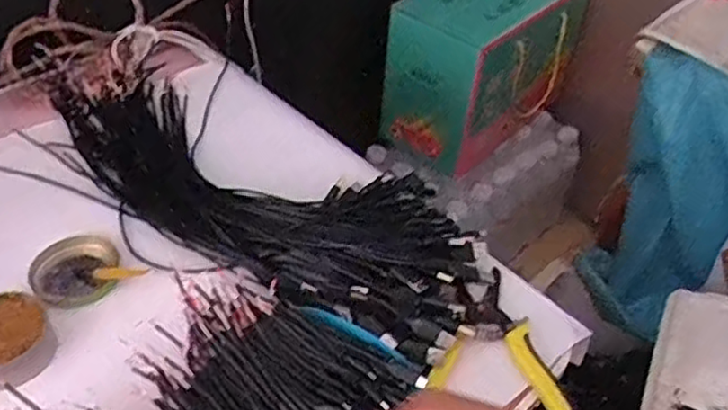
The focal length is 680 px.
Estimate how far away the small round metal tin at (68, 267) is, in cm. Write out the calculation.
Edges: (30, 265), (119, 265)
Real size ≈ 7.1 cm
Size in the image = 119 - 30 = 89 px
Distance = focal length · real size / size in the image = 680 · 7.1 / 89 = 54.2 cm
